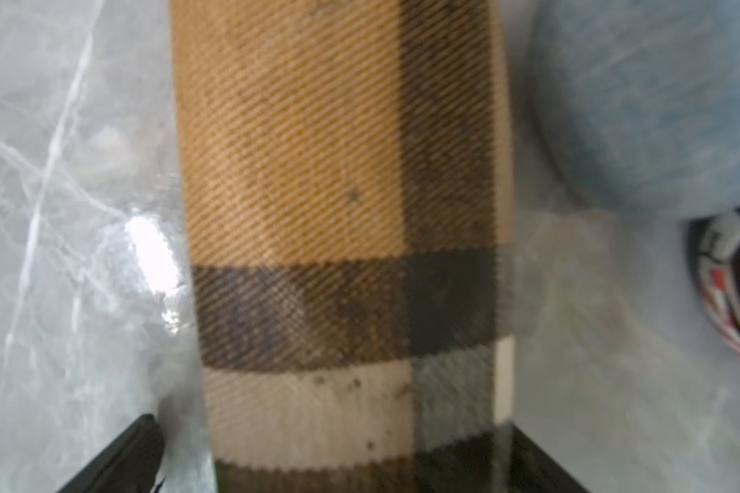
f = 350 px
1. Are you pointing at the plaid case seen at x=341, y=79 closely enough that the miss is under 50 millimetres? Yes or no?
No
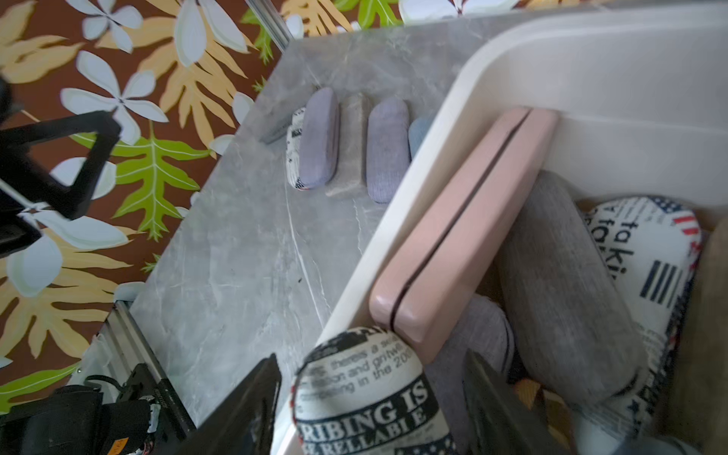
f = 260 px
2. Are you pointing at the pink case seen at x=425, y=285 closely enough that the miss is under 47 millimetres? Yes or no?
Yes
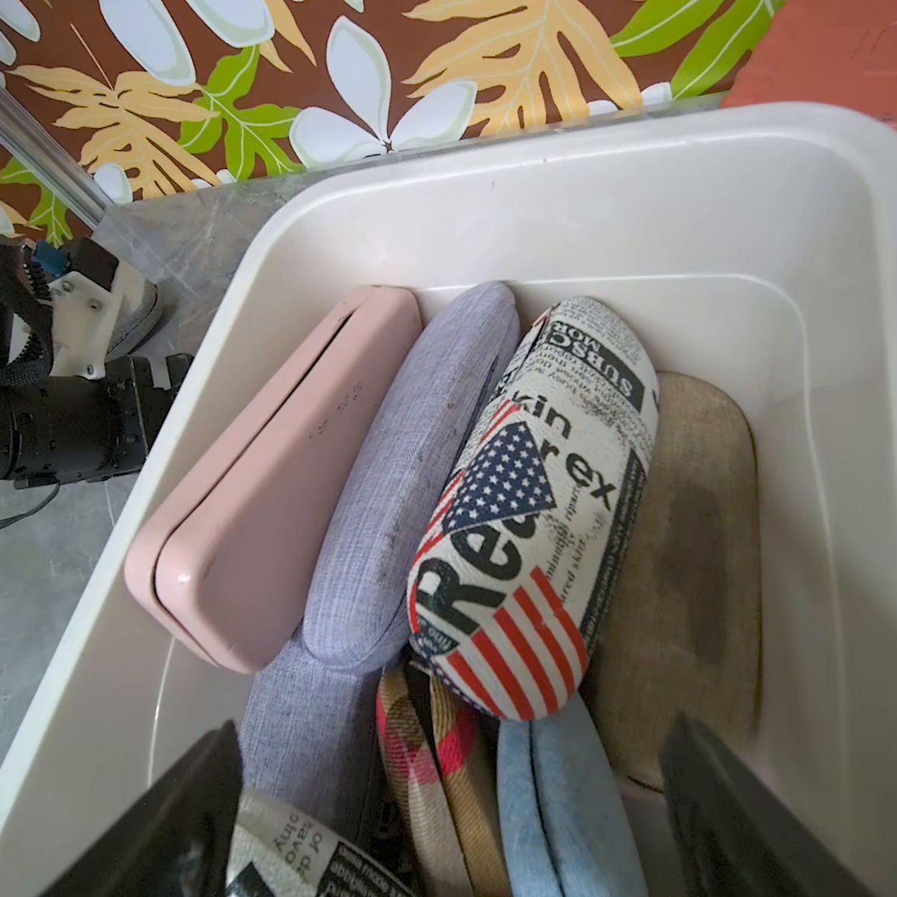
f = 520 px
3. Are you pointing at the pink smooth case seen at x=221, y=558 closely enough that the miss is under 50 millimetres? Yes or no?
No
